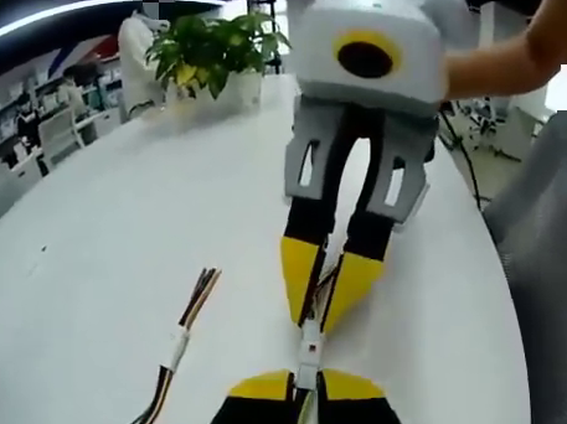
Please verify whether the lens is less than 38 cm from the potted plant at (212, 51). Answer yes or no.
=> no
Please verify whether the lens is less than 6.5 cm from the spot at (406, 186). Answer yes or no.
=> no
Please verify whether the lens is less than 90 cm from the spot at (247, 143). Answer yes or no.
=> yes
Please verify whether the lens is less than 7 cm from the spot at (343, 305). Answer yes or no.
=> no
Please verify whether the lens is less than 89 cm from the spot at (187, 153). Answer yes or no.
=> yes
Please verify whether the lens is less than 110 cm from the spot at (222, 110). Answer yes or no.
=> yes
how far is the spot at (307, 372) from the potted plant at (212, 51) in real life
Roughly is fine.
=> 68 cm
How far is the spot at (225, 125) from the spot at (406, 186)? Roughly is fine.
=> 55 cm
